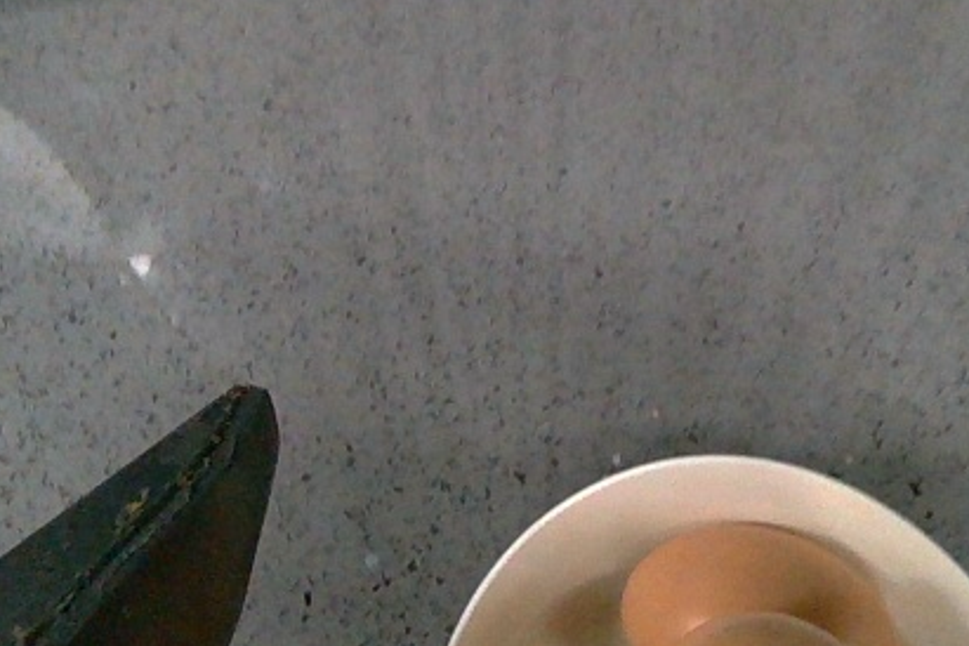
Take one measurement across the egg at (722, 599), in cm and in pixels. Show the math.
Actual span ≈ 5.3 cm
Edges: (626, 590), (888, 617)
Span in the image = √((888 − 626)² + (617 − 590)²) = 263 px
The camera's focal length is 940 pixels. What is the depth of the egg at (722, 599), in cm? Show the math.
Depth = focal length × actual span / span in the image = 940 × 5.3 / 263 = 18.9 cm
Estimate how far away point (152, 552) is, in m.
0.075
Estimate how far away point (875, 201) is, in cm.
31.1
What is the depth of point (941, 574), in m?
0.185
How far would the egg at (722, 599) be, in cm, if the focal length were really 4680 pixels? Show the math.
Depth = focal length × actual span / span in the image = 4680 × 5.3 / 263 = 94.3 cm
